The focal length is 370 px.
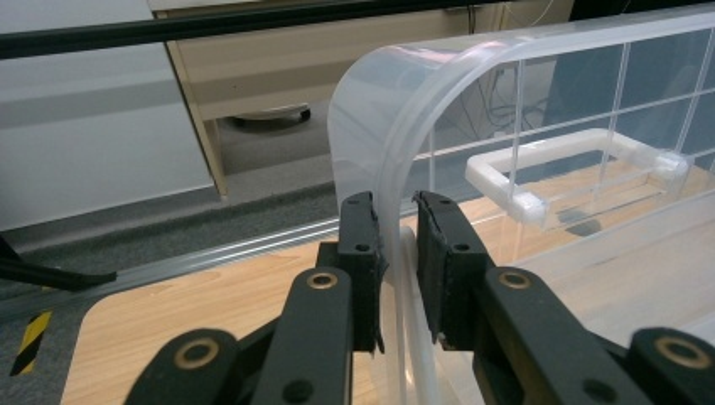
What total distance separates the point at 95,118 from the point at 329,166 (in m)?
0.84

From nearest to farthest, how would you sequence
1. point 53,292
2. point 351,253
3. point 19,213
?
point 351,253 < point 53,292 < point 19,213

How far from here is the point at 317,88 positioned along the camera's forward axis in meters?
1.33

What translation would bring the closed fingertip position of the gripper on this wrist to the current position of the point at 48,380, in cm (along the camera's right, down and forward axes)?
(-78.4, 43.8, 79.4)

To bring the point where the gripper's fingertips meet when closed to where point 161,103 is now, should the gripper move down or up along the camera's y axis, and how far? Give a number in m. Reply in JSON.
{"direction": "up", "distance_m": 0.317}

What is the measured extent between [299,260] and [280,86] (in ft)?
3.31

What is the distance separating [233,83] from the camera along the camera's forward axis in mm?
1216

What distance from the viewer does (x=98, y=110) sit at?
1098 millimetres

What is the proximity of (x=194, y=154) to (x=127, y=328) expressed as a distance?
104.9 cm

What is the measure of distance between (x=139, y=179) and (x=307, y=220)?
0.60 meters

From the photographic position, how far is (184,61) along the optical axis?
1124 mm

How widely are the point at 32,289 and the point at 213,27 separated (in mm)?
988

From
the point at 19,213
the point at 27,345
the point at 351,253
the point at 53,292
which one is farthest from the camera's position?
the point at 19,213

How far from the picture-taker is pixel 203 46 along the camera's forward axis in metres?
1.12

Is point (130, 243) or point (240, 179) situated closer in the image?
point (130, 243)

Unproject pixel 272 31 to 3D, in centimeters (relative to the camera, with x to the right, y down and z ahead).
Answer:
(-27.4, -54.4, 116.1)

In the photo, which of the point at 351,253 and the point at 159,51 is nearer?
the point at 351,253

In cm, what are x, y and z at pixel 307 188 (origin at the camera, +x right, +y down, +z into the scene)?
(-20.4, -5.6, 147.8)

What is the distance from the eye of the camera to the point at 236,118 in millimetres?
1913

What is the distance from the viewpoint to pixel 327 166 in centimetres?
159.1

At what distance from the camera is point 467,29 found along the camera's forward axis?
1391 millimetres

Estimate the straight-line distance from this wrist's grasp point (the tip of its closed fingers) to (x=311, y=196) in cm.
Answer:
134.5

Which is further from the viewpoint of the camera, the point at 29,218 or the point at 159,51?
the point at 29,218

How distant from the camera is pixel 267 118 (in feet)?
6.00

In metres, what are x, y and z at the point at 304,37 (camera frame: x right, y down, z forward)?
(-0.178, -0.541, 1.205)

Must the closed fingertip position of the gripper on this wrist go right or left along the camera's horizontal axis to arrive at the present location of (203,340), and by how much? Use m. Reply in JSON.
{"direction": "left", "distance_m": 0.035}

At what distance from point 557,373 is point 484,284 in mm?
24
